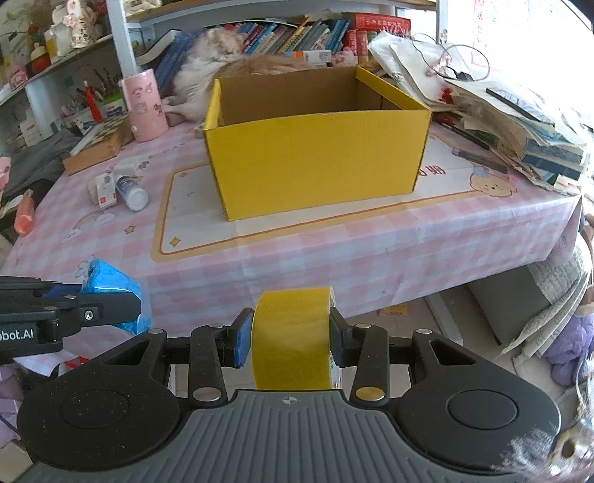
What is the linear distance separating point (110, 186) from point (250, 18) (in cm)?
74.0

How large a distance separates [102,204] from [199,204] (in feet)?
0.554

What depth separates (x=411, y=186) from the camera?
0.321m

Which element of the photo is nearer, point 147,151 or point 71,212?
point 71,212

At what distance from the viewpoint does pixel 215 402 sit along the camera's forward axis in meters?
0.053

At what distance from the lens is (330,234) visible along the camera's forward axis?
0.953 feet

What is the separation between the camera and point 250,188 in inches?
11.22

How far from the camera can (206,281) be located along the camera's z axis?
28.1 cm

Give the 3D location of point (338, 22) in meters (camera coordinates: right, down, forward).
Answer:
(0.155, -0.690, 0.634)

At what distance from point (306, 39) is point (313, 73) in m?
0.434

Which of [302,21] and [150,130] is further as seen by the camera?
[302,21]

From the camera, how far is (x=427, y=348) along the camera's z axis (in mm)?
73

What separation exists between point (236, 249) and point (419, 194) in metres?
0.240

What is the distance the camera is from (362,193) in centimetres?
31.7

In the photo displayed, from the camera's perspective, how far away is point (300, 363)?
11.0 cm

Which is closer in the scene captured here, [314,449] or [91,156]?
[314,449]

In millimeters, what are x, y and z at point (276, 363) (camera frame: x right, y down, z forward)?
(-5, 49, 110)

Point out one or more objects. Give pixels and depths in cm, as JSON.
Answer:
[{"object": "chessboard box", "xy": [98, 143], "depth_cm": 48.1}, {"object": "pink cup", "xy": [147, 106], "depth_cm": 49.1}, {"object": "dark label", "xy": [127, 185], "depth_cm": 34.2}, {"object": "open yellow cardboard box", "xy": [316, 160], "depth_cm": 27.1}, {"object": "cat", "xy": [223, 63], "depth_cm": 53.8}]
